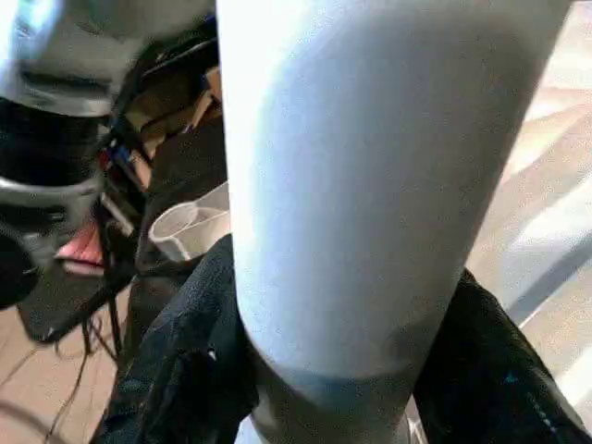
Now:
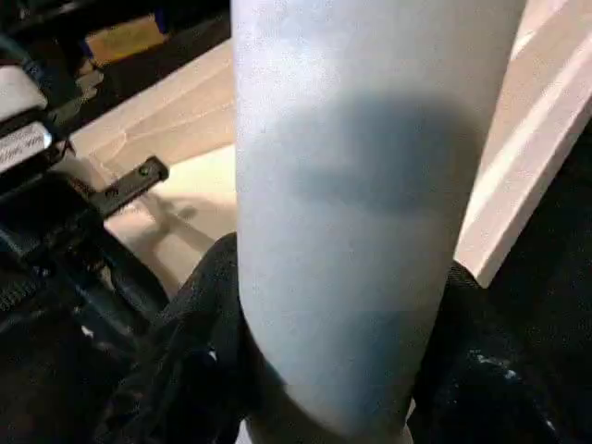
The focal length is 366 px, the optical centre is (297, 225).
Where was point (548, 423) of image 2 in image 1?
on the gripper
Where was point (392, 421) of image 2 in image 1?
on the gripper
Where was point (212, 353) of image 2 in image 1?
on the gripper
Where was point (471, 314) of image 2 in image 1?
on the gripper
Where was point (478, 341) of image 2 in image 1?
on the gripper
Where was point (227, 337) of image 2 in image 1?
on the gripper
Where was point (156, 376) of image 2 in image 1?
on the gripper
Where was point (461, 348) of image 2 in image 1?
on the gripper
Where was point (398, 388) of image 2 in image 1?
on the gripper
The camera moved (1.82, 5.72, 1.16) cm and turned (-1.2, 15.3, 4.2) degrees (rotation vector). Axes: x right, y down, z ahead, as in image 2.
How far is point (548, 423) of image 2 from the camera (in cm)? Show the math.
In image 1: it moves with the camera, so can't triangulate
Depth by eye ≈ 5.2 cm
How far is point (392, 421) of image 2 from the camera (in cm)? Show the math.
In image 1: it moves with the camera, so can't triangulate
Depth by eye ≈ 7.6 cm
